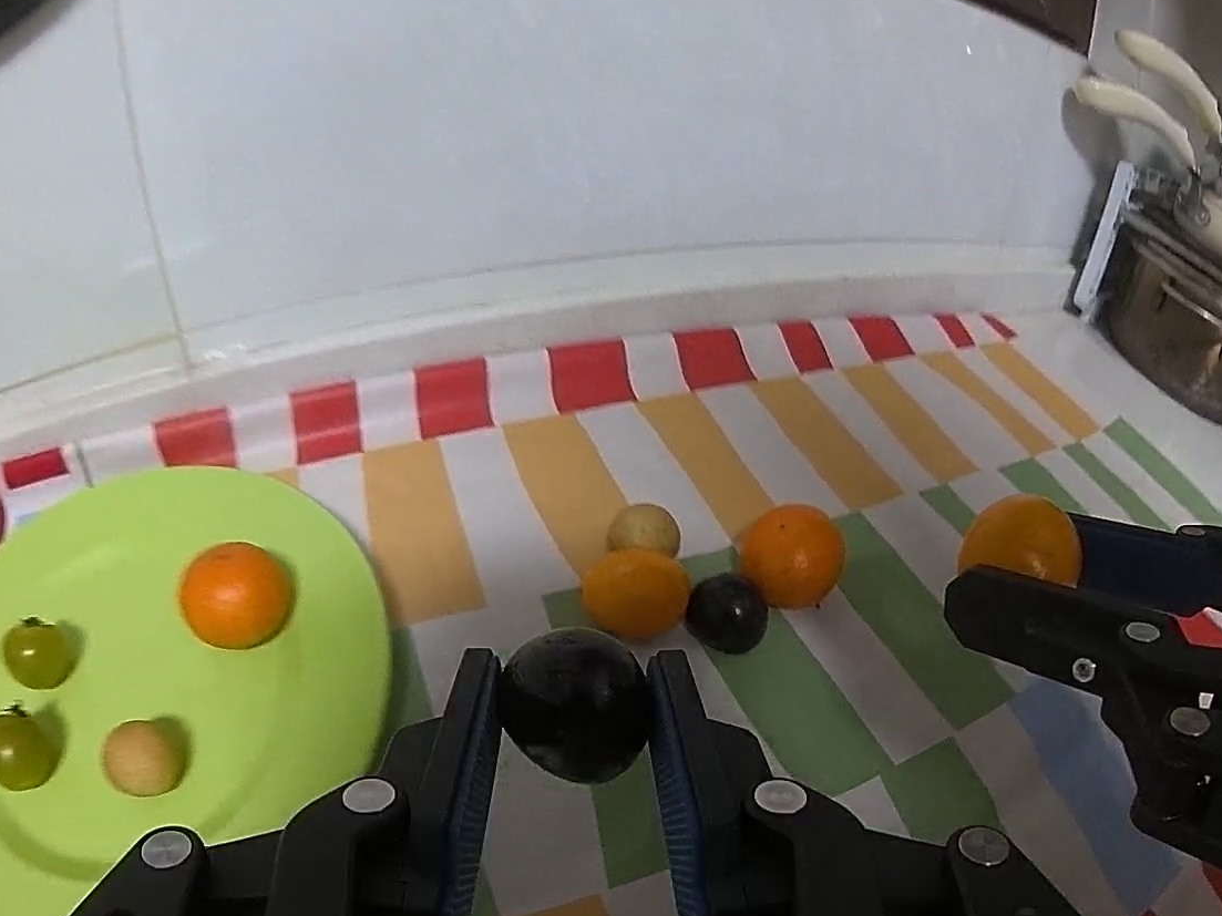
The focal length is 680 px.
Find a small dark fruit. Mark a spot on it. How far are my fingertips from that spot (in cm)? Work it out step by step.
Where the fingertips would meet: at (571, 674), depth ≈ 13.1 cm
Small dark fruit: at (726, 615), depth ≈ 22.7 cm
Forward = object depth − fingertip depth = 22.7 − 13.1 = 9.6 cm
Right of the fingertips ≈ 5.3 cm
Down from the fingertips ≈ 0.6 cm
Total distance = √(forward² + right² + down²) = √(9.6² + 5.3² + 0.6²) = 11.0 cm
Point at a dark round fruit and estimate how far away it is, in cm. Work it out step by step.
Pixel: (576, 717)
Edges: (526, 756), (630, 652)
Apparent size = √((630 − 526)² + (756 − 652)²) = 147 px
Physical size ≈ 2.4 cm
Depth = focal length × physical size ÷ apparent size = 680 × 2.4 ÷ 147 = 11.1 cm
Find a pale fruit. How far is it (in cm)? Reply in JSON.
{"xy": [144, 755], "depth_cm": 16.9}
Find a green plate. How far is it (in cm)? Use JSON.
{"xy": [72, 809], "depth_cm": 16.7}
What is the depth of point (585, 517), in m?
0.288
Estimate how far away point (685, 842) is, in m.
0.075
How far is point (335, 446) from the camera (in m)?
0.316
